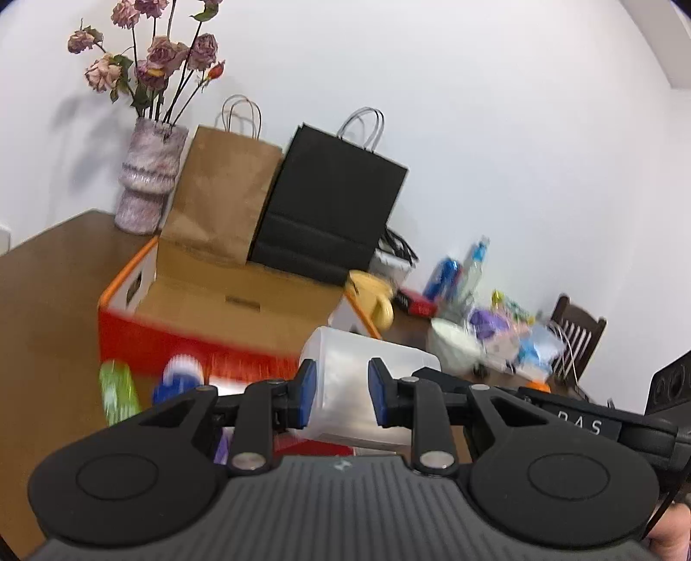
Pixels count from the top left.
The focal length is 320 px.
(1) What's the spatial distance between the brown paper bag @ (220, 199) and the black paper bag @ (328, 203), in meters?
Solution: approximately 0.232 meters
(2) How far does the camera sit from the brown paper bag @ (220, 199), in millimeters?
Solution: approximately 634 millimeters
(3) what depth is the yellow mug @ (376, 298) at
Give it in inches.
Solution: approximately 23.8 inches
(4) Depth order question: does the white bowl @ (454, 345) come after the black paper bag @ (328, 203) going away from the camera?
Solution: no
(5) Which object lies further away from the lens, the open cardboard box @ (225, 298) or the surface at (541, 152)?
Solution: the surface at (541, 152)
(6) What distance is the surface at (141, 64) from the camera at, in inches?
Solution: approximately 14.9 inches
